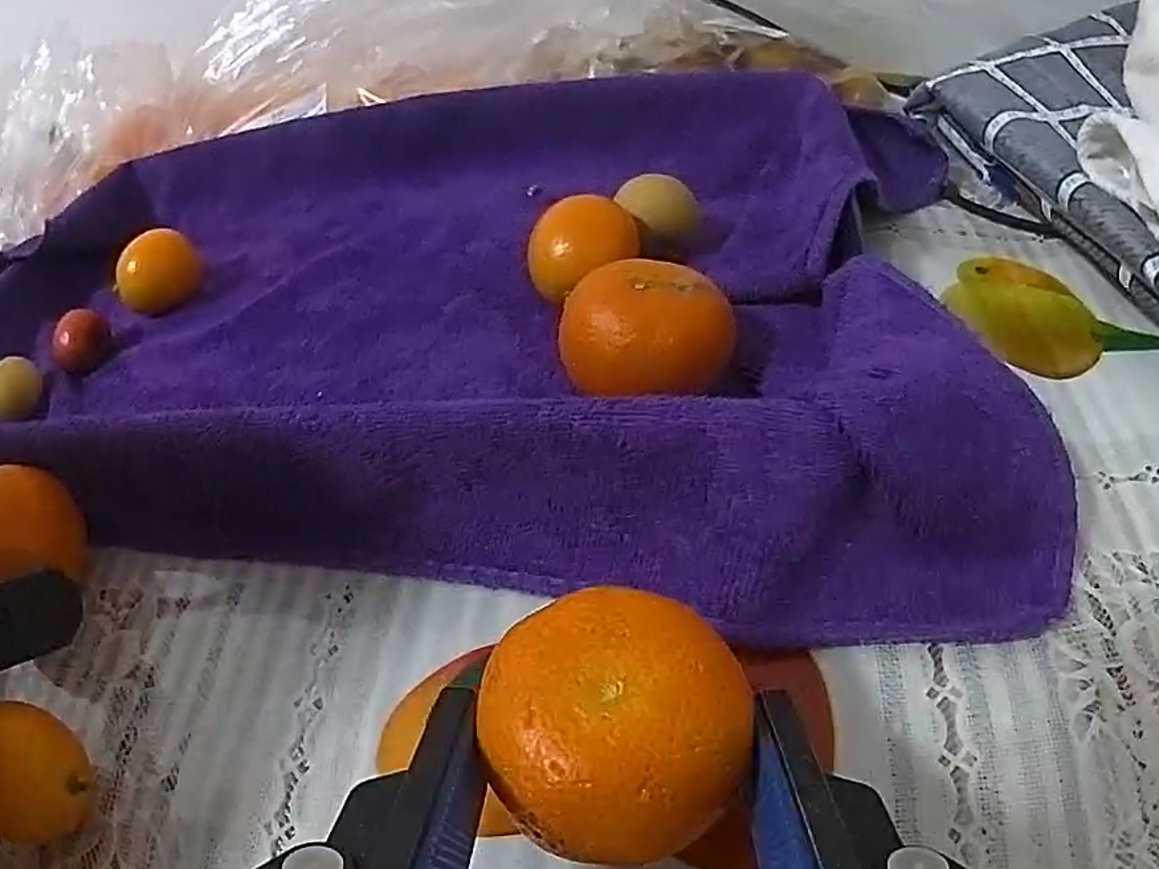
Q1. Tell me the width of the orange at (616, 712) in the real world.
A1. About 0.037 m

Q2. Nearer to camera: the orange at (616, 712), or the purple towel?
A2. The orange

